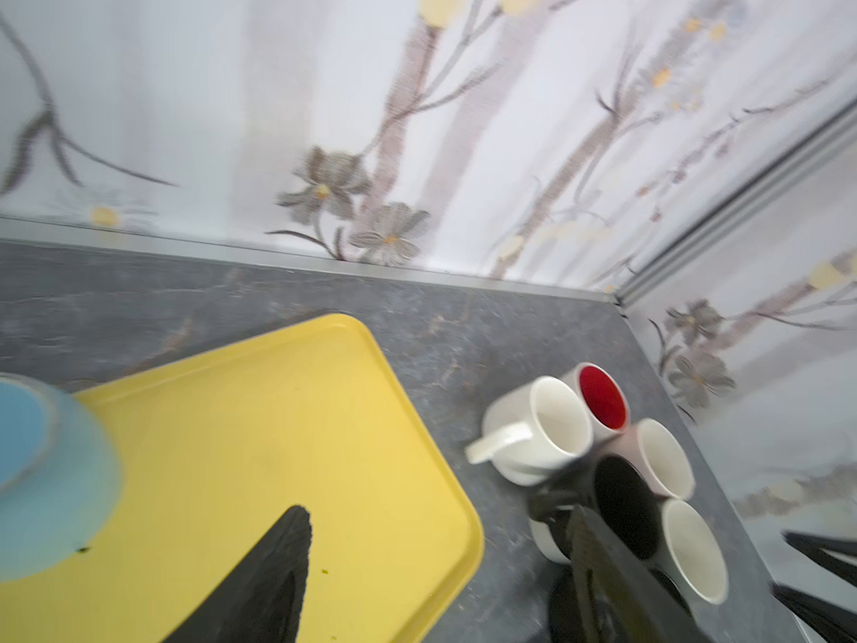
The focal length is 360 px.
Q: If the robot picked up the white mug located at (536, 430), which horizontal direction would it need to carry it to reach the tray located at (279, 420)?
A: left
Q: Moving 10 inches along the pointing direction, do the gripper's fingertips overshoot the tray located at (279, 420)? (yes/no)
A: yes
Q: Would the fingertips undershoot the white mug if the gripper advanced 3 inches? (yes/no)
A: yes
